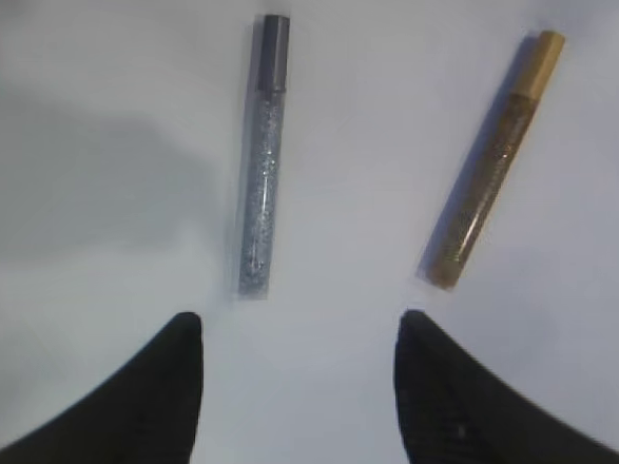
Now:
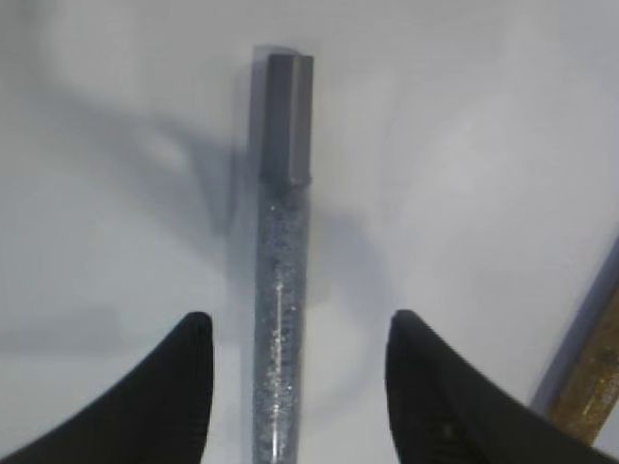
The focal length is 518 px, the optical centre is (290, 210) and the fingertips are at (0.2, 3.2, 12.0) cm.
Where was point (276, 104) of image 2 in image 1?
[268, 42]
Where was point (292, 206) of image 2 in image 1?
[274, 103]
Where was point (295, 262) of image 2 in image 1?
[275, 135]
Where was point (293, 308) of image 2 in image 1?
[273, 162]
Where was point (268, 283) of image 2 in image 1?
[258, 148]
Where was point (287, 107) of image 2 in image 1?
[274, 43]
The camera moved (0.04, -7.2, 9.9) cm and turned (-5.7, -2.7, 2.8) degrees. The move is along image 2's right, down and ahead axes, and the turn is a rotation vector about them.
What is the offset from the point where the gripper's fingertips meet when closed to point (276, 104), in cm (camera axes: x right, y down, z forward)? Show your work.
In image 1: (268, 42)
Lens distortion: small
Corrected for the turn = (268, 42) rotated by (5.7, 2.7, -2.8) degrees = (282, -16)
Disparity in y = -16 - 104 = -120 px
Pixels from centre = -16 - 210 = -226 px
Depth = (focal length * move down - pixels from centre * move ahead) / disparity = (518 * (-7.2) - (-226) * 9.9) / (-120) = (-3729.6 - (-2237.4)) / (-120) = -1492.2 / (-120) = 12.4 cm
Right of the camera = (x - centre x) * depth / focal length = (276 - 290) * 12.4 / 518 = -0.3 cm
Down from the camera = (y - centre y) * depth / focal length = (104 - 210) * 12.4 / 518 = -2.5 cm
From the fingertips = (right, down, depth) - fingertips = (-0.3, -2.5, 12.4) - (0.2, 3.2, 12.0) = (-0.5, -5.7, 0.4) cm
Would closing now pinch that exact spot? no
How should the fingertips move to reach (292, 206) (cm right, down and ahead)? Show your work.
In image 1: (274, 103)
Lens distortion: small
Corrected for the turn = (274, 103) rotated by (5.7, 2.7, -2.8) degrees = (292, 48)
Disparity in y = 48 - 206 = -158 px
Pixels from centre = 48 - 210 = -162 px
Depth = (focal length * move down - pixels from centre * move ahead) / disparity = (518 * (-7.2) - (-162) * 9.9) / (-158) = (-3729.6 - (-1603.8)) / (-158) = -2125.8 / (-158) = 13.5 cm
Right of the camera = (x - centre x) * depth / focal length = (292 - 290) * 13.5 / 518 = 0.1 cm
Down from the camera = (y - centre y) * depth / focal length = (206 - 210) * 13.5 / 518 = -0.1 cm
From the fingertips = (right, down, depth) - fingertips = (0.1, -0.1, 13.5) - (0.2, 3.2, 12.0) = (-0.1, -3.3, 1.5) cm
Would closing now pinch that exact spot? no
